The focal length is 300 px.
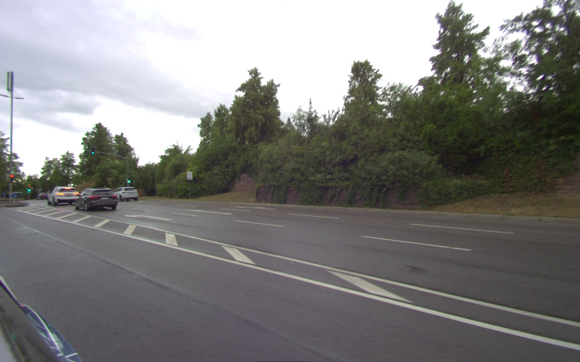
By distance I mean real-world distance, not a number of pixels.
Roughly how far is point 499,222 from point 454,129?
5.74m

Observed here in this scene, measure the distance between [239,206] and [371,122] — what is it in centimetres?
1136

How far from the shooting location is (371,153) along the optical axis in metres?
17.1

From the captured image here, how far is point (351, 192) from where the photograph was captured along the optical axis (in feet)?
55.8

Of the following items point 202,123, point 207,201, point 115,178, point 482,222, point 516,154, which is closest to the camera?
point 482,222

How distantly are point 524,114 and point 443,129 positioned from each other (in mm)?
3454

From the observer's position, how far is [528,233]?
9084 mm

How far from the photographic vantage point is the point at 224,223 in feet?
41.7

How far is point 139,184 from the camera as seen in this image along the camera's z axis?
49.8 metres

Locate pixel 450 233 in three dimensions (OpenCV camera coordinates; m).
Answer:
(5.11, 1.61, 9.34)

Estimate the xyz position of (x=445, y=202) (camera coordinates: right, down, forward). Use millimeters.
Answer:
(7520, 1032, 14152)

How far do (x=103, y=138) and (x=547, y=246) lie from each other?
87.6 m

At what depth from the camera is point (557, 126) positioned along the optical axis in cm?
1282

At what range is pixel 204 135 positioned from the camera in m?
63.2

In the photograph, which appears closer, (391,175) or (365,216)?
(365,216)

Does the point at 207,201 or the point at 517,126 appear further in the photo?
the point at 207,201

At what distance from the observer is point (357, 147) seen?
18275 millimetres

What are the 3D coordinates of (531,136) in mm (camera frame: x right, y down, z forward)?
(11032, -1905, 13503)

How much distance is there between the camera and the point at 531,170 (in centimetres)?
1340

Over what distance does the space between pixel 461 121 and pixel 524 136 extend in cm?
271

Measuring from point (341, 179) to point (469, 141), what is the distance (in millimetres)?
6797

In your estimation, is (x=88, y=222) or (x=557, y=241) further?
(x=88, y=222)

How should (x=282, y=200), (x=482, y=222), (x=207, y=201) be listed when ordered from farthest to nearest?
(x=207, y=201) > (x=282, y=200) > (x=482, y=222)
